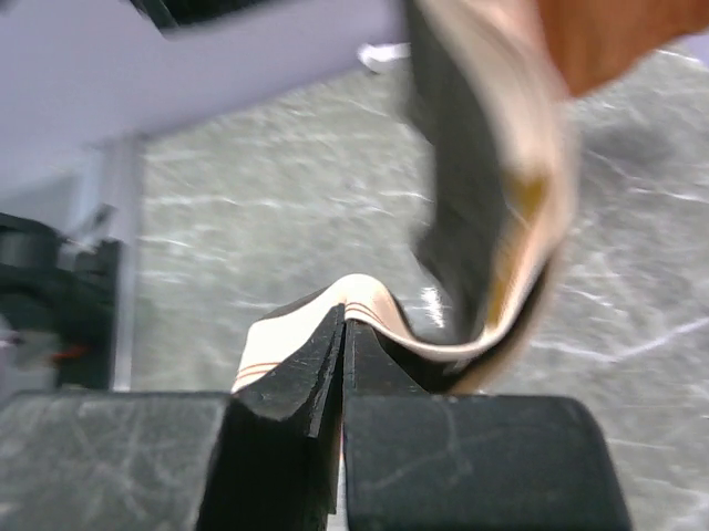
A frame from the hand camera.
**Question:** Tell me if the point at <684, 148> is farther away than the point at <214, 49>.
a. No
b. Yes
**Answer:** a. No

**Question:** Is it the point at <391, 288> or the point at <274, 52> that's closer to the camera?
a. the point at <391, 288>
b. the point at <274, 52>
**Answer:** a. the point at <391, 288>

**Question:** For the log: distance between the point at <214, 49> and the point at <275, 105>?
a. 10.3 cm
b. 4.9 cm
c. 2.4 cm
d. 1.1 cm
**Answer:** a. 10.3 cm

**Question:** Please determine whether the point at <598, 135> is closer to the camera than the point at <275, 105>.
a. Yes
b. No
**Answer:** a. Yes

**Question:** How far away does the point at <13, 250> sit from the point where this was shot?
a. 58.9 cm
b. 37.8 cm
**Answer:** b. 37.8 cm

